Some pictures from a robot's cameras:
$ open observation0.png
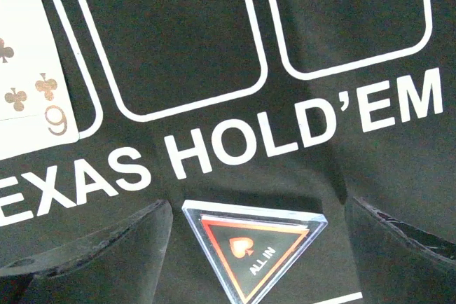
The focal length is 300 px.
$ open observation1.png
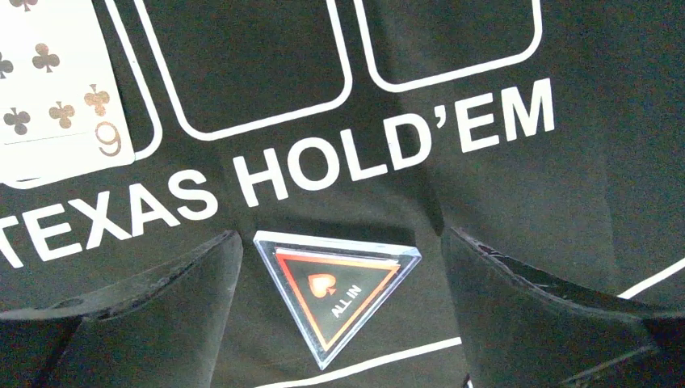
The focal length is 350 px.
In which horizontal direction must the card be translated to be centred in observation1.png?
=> right
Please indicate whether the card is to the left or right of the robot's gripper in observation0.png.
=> left
